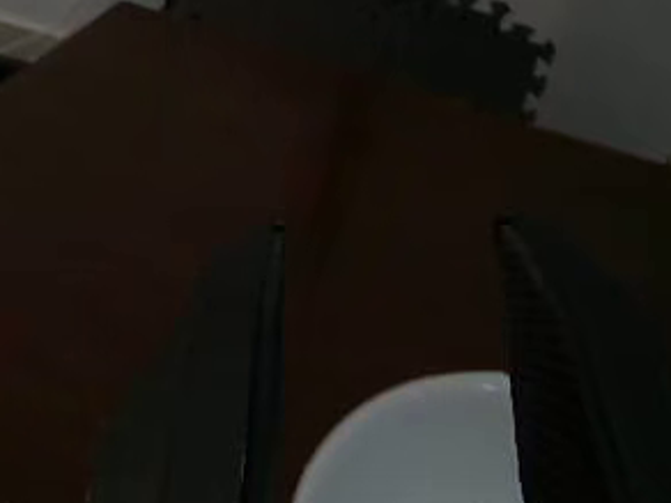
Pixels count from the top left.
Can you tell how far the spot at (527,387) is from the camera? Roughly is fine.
9 cm

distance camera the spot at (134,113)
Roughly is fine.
47 cm

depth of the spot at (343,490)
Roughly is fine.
28 cm

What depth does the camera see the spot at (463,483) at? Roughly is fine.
30 cm

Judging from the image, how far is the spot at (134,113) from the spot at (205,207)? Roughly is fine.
9 cm

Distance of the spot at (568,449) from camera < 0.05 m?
No

